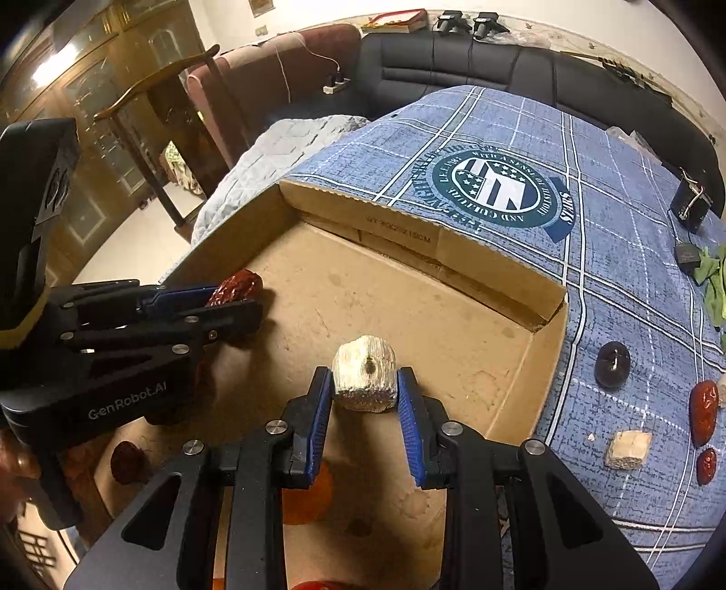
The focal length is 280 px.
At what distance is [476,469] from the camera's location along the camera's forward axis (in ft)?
0.187

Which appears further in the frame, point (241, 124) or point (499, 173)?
point (241, 124)

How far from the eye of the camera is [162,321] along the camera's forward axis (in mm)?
102

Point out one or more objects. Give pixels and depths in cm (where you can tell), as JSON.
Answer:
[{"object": "blue cloth", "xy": [613, 272]}, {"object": "dark round fruit", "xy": [613, 363]}, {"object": "pale cut chunk", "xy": [364, 379], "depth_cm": 10.3}]

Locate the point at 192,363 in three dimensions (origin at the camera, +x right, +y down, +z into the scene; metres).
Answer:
(-0.059, 0.021, 0.084)

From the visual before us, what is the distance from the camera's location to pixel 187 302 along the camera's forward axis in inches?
5.55

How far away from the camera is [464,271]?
13.7 centimetres

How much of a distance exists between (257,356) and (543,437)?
0.158 metres

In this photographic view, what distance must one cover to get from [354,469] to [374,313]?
3.22 inches

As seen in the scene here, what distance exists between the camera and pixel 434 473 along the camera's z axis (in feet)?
0.200

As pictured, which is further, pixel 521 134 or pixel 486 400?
pixel 521 134

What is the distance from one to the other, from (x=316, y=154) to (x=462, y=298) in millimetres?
216

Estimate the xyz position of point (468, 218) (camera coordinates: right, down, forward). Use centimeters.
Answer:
(7.8, -6.1, 18.5)

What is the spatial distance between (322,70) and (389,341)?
148.8 centimetres

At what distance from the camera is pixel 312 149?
63.7 cm

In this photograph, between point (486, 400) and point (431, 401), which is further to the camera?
point (486, 400)

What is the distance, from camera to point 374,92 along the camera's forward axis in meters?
1.055

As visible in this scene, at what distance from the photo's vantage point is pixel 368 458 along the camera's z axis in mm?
113
